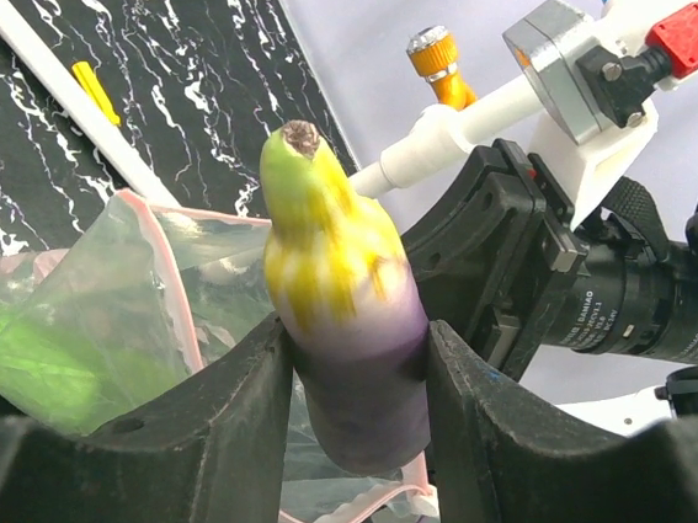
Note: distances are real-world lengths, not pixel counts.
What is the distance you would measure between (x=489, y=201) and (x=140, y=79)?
0.52m

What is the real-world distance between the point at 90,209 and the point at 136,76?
0.585 feet

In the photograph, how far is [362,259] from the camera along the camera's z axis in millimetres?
114

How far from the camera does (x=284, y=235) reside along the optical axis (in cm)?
11.3

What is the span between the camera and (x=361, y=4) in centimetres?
81.0

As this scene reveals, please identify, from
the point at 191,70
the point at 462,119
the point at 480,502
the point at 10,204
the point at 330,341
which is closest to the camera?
the point at 480,502

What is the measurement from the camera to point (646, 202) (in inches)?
8.60

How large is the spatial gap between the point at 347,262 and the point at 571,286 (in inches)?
4.44

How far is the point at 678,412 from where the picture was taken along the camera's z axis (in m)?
0.45

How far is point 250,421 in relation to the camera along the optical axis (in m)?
0.09

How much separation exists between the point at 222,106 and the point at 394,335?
0.61m

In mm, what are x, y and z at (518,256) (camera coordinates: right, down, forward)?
(64, -2, 199)

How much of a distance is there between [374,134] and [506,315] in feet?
2.25

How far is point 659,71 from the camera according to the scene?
0.533ft

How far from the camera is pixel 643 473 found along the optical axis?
0.04 metres

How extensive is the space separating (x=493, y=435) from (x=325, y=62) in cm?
87.7

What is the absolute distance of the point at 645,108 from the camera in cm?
17.6

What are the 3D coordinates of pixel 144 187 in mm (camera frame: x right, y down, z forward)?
(-201, -73, 532)

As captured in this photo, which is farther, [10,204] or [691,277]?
[10,204]

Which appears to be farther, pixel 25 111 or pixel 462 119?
pixel 25 111

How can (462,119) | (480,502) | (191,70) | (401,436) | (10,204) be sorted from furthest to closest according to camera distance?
1. (191,70)
2. (10,204)
3. (462,119)
4. (401,436)
5. (480,502)

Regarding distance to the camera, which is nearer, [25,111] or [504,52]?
[25,111]

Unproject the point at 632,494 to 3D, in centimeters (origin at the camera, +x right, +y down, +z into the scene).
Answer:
(2.0, 1.6, 3.6)
